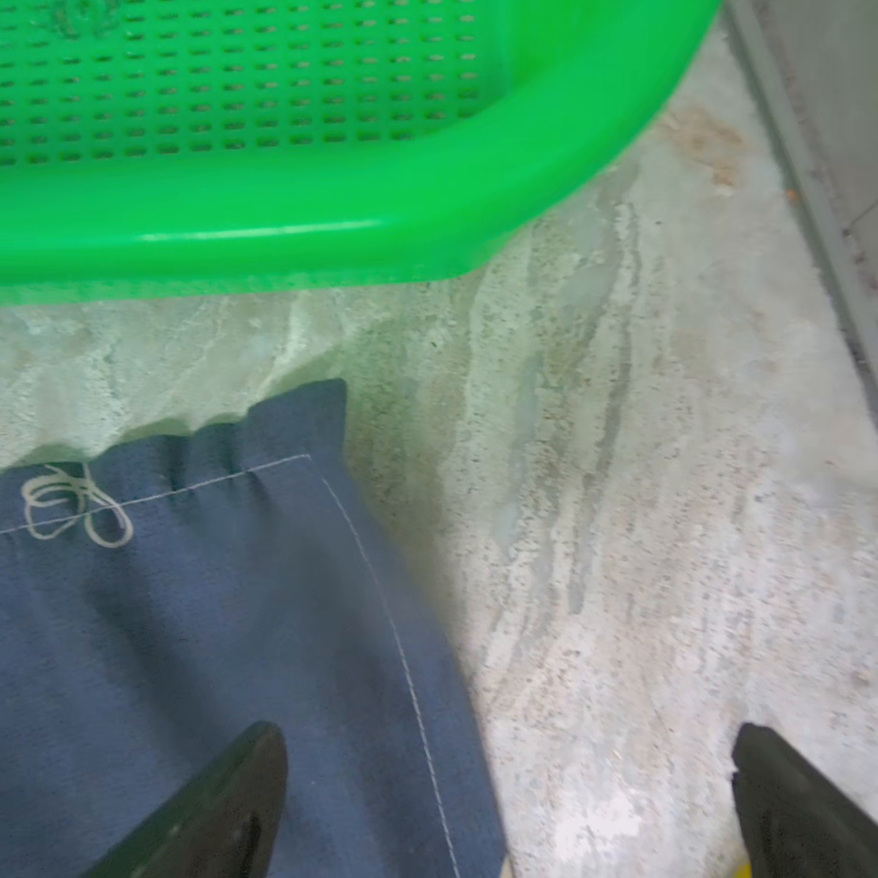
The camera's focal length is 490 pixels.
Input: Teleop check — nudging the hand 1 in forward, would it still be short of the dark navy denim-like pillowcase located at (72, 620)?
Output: Yes.
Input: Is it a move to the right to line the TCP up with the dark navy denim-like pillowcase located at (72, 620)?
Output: No.
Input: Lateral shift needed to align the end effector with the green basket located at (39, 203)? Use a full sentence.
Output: The left/right displacement of the green basket located at (39, 203) relative to the tool tip is 7 cm left.
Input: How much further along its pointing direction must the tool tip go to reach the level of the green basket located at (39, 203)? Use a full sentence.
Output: The gripper's remaining advance to be level with the green basket located at (39, 203) is 2 cm.
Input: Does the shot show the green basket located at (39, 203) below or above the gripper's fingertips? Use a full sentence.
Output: The green basket located at (39, 203) appears above the gripper's fingertips in the shot.
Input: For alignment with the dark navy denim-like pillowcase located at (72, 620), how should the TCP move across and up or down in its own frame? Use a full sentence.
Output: To center the dark navy denim-like pillowcase located at (72, 620) on the tool axis, the gripper moves 15 cm left and 3 cm down.
